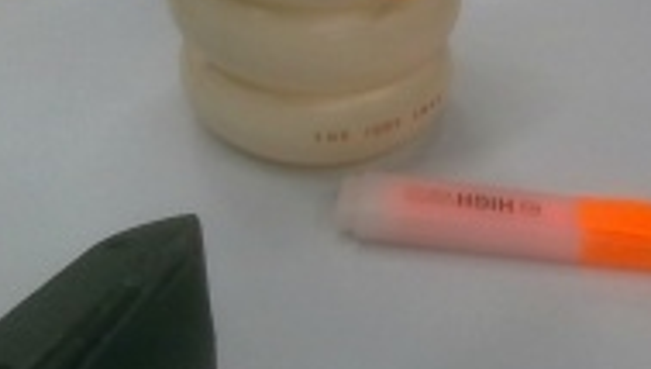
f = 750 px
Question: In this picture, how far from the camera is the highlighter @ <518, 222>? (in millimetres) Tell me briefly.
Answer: 240 millimetres, roughly.

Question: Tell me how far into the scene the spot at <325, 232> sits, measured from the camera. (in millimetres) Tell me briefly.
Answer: Around 255 millimetres.

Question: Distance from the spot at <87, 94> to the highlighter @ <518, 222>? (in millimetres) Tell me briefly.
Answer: Just about 176 millimetres.

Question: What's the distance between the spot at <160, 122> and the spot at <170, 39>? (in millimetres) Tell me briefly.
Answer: Just about 57 millimetres.

